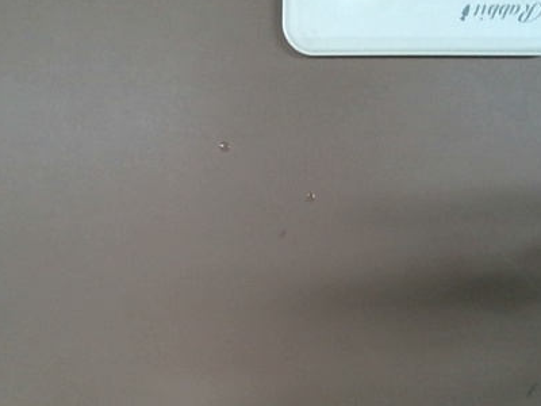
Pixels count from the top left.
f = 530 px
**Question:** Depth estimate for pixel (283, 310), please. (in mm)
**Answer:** 610 mm

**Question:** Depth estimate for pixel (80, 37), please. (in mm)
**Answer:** 576 mm

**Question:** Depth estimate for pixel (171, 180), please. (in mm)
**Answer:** 593 mm

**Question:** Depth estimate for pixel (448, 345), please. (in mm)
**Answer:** 622 mm

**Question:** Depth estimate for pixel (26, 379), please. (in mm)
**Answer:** 606 mm

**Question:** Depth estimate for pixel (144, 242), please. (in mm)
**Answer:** 598 mm

